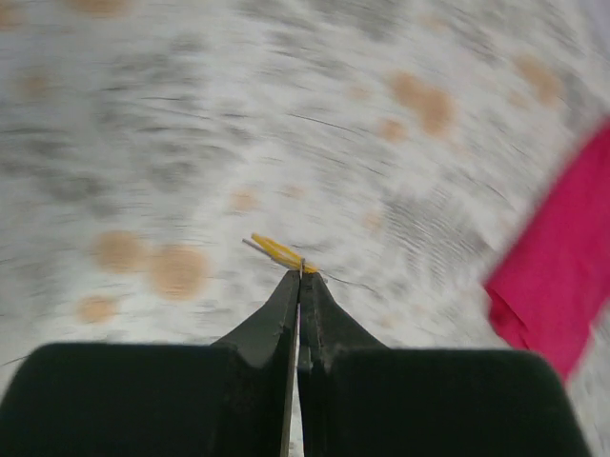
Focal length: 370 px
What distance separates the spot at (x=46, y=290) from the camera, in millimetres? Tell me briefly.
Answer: The spot at (x=46, y=290) sits 222 millimetres from the camera.
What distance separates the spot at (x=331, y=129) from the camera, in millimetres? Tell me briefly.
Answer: The spot at (x=331, y=129) sits 295 millimetres from the camera.
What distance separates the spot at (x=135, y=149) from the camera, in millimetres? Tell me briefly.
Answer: The spot at (x=135, y=149) sits 235 millimetres from the camera.
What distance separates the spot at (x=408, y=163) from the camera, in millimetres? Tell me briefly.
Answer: The spot at (x=408, y=163) sits 333 millimetres from the camera.
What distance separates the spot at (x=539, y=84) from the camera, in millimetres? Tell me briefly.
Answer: The spot at (x=539, y=84) sits 403 millimetres from the camera.
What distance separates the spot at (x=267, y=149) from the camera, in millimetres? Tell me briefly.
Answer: The spot at (x=267, y=149) sits 273 millimetres from the camera.
